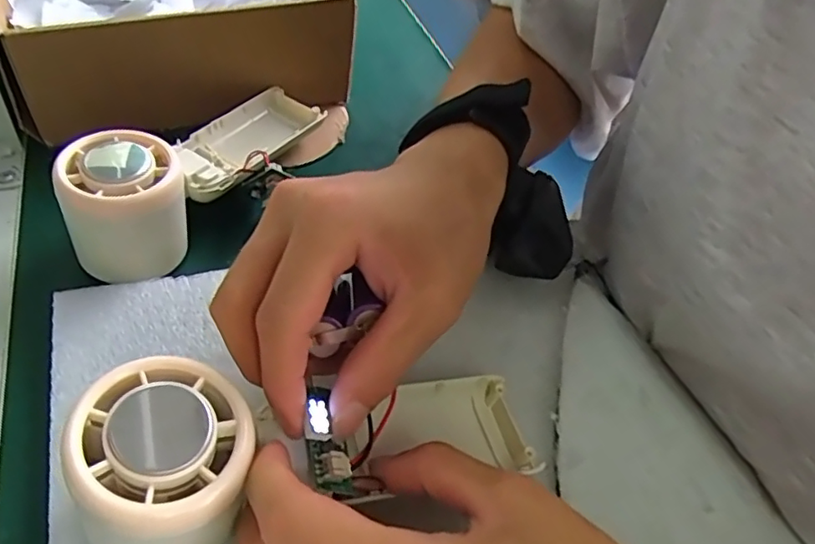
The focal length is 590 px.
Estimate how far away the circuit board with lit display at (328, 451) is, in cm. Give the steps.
Endpoints: (319, 386), (334, 496)
True size ~ 3.7 cm
Size in pixels = sqrt((334 - 319)**2 + (496 - 386)**2) = 111 px
Distance = focal length * true size / size in pixels = 590 * 3.7 / 111 = 19.7 cm
